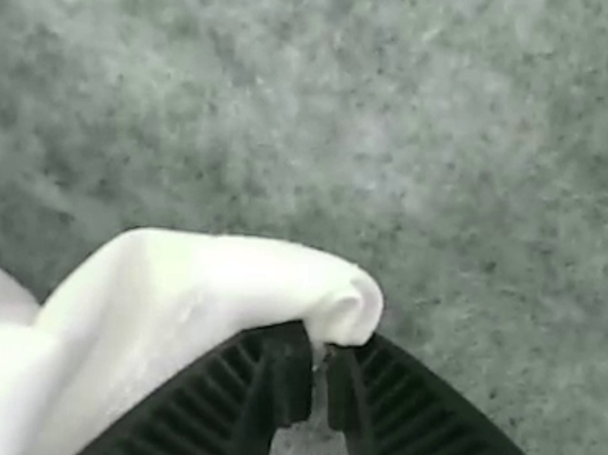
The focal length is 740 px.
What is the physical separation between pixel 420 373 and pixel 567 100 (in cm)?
5.0

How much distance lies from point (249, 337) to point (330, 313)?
1.3 centimetres

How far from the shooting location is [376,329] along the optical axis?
4.83 inches

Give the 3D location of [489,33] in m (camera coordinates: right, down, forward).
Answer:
(0.029, -0.031, 0.115)

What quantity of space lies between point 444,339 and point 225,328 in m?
0.037

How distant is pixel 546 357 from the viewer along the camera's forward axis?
125mm

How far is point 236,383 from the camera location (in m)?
0.109

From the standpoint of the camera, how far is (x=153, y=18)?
0.114 meters

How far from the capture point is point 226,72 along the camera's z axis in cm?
11.6

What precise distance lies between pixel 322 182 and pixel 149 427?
0.045 meters

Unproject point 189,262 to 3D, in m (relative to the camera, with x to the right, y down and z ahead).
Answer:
(-0.017, 0.005, 0.113)

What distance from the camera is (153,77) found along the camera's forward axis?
0.115 meters

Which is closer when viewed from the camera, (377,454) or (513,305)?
(377,454)

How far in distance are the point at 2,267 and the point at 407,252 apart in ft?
0.209

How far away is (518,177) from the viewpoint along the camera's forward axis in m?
0.119

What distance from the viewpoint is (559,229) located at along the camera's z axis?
0.121 metres

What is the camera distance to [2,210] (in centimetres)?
11.9

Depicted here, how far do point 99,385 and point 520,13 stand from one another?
8.7 cm

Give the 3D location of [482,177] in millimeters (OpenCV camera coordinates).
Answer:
(29, -8, 119)

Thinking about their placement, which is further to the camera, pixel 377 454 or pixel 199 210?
pixel 199 210
